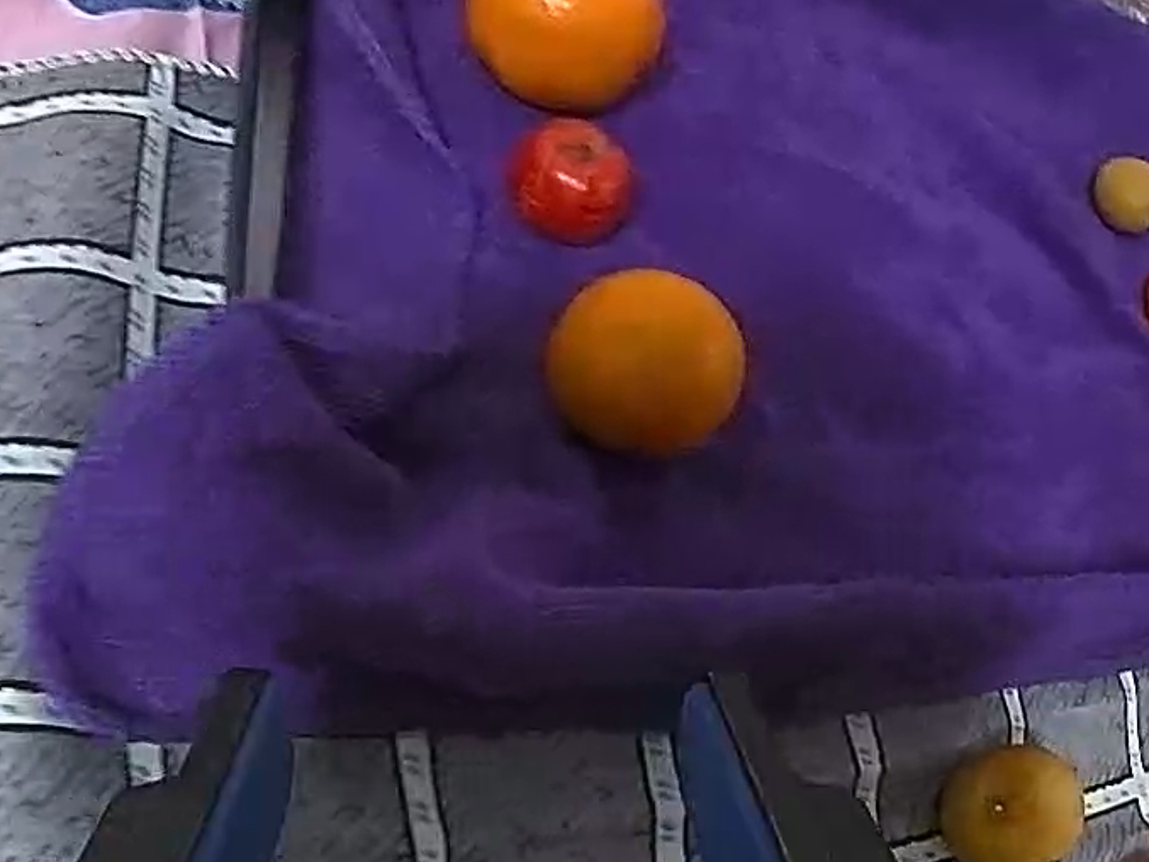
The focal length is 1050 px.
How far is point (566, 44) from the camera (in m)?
0.20
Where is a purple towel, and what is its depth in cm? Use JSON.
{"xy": [338, 482], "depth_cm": 14.2}
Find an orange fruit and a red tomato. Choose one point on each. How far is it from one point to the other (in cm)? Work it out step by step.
Orange fruit: pixel (650, 360), depth ≈ 16.8 cm
Red tomato: pixel (574, 184), depth ≈ 19.5 cm
Offset in the image plane ≈ 3.7 cm
Depth offset = 19.5 − 16.8 = 2.7 cm
Total distance = √(offset in the image plane² + depth offset²) = √(3.7² + 2.7²) = 4.6 cm
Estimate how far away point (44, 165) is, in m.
0.18
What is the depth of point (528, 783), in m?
0.16
